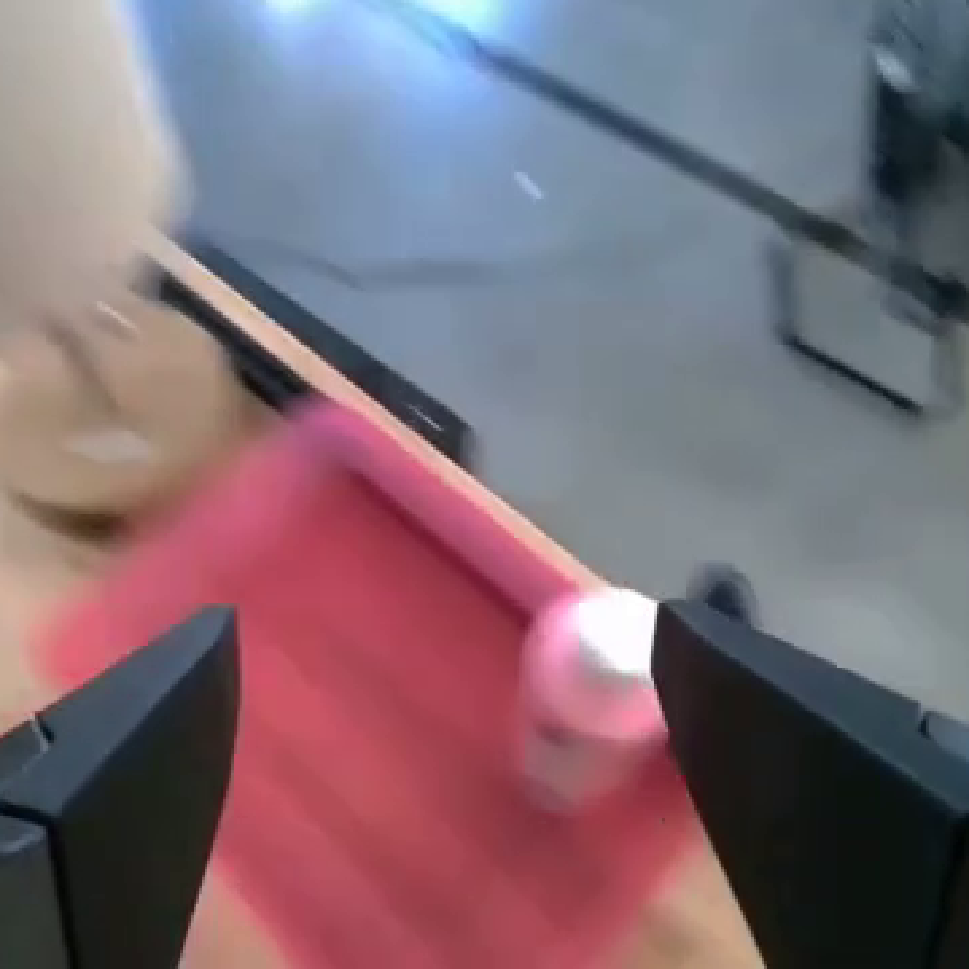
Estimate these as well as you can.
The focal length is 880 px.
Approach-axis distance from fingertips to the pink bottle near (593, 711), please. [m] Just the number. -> 0.138
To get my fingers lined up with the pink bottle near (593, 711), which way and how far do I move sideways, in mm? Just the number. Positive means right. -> 56
